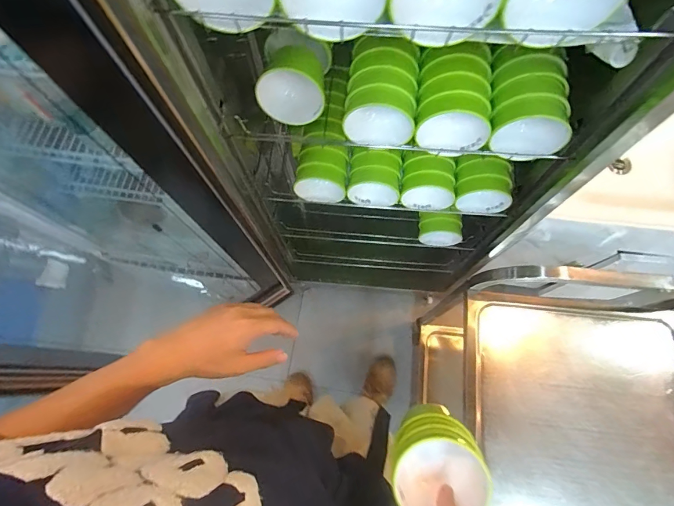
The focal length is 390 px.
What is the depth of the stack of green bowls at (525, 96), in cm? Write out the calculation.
Edge pixels: (530, 48), (530, 160)
Physical size ≈ 17.3 cm
Size in pixels = 160 − 48 = 112 px
Depth = focal length × physical size ÷ size in pixels = 390 × 17.3 ÷ 112 = 60.2 cm
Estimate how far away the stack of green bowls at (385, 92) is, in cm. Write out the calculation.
Edge pixels: (386, 37), (376, 146)
Physical size ≈ 17.8 cm
Size in pixels = √((386 − 376)² + (146 − 37)²) = 109 px
Depth = focal length × physical size ÷ size in pixels = 390 × 17.8 ÷ 109 = 63.7 cm
